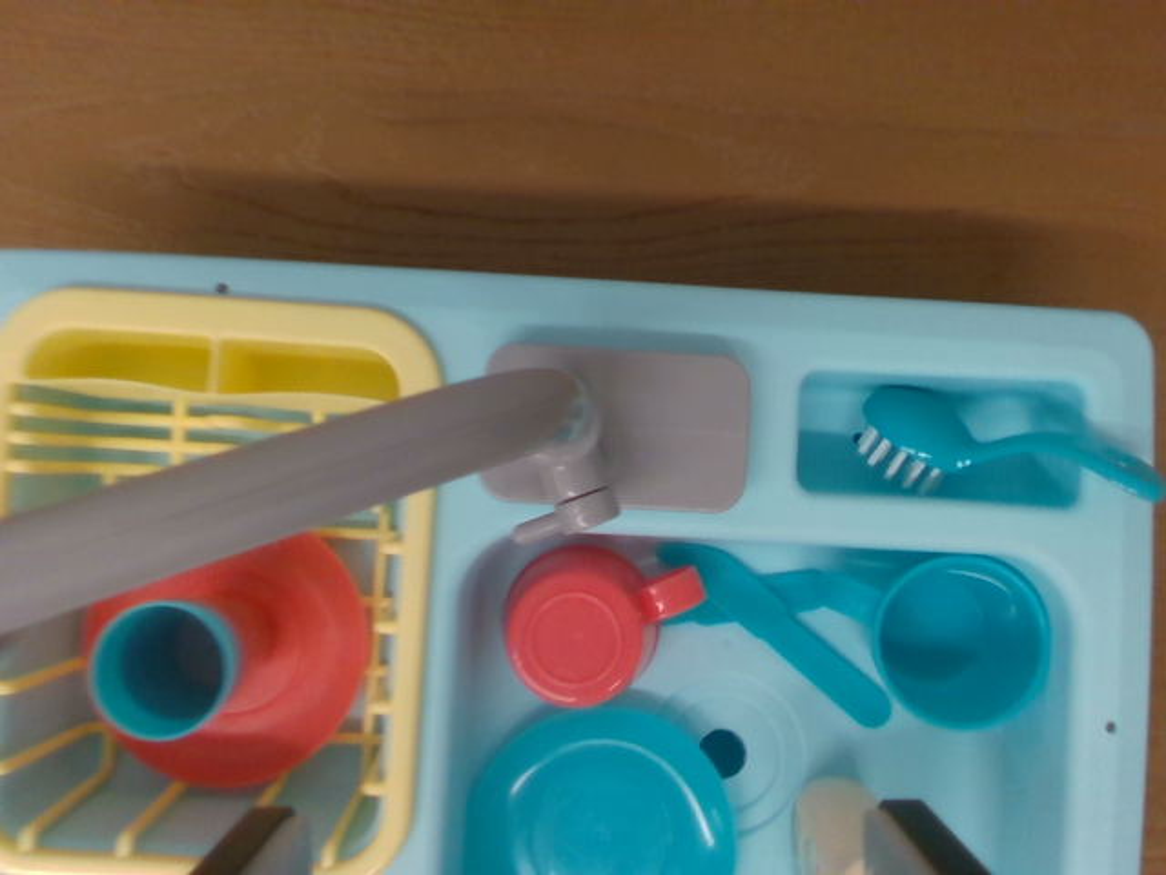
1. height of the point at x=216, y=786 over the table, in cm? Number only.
6.4
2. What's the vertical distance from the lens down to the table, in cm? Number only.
46.1
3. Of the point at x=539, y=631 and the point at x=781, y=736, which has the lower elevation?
point at x=781, y=736
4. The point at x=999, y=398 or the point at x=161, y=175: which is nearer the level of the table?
point at x=161, y=175
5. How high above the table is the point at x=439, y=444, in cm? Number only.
25.9
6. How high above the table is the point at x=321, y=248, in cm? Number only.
0.0
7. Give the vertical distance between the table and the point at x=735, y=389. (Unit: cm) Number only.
11.8
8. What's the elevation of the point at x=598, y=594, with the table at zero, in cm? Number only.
8.6
